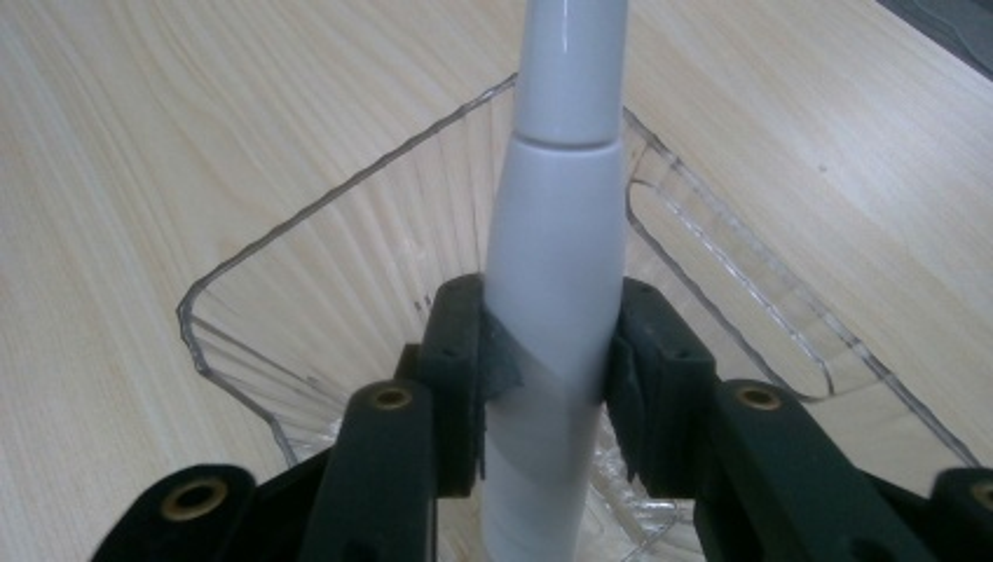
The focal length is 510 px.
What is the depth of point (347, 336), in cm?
19.6
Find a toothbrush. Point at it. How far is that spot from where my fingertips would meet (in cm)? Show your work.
Where the fingertips would meet: at (535, 310), depth ≈ 11.2 cm
Toothbrush: at (556, 230), depth ≈ 7.9 cm
Forward = object depth - fingertip depth = 7.9 - 11.2 = -3.3 cm
Right of the fingertips ≈ 0.1 cm
Down from the fingertips ≈ -1.4 cm
Total distance = sqrt(forward^2 + right^2 + down^2) = sqrt((-3.3)^2 + 0.1^2 + (-1.4)^2) = 3.6 cm
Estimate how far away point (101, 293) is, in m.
0.203
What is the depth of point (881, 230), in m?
0.216
